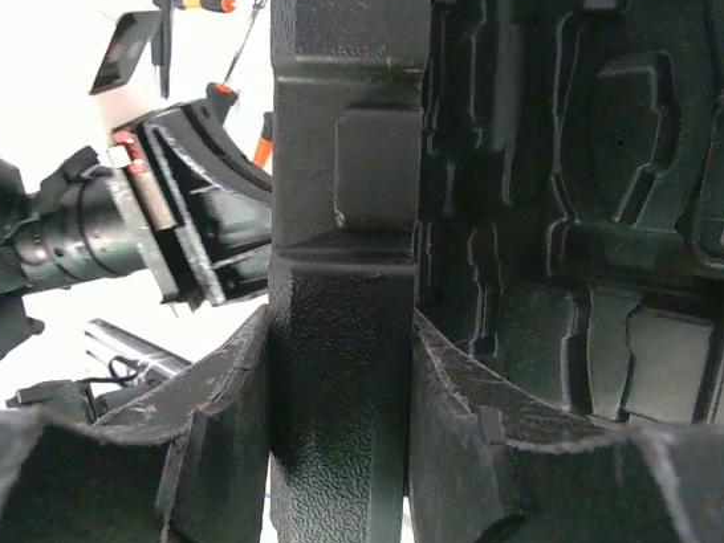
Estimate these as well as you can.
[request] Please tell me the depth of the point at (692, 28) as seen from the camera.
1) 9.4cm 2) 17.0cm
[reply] 2
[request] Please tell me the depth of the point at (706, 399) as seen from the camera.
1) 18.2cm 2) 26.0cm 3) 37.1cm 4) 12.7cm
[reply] 1
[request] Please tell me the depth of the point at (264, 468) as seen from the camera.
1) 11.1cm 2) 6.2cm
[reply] 1
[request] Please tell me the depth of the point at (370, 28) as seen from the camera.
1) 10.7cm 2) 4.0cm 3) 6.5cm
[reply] 1
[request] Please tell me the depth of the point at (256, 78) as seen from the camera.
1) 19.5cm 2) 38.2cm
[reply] 2
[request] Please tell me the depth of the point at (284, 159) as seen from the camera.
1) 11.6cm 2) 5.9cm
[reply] 1
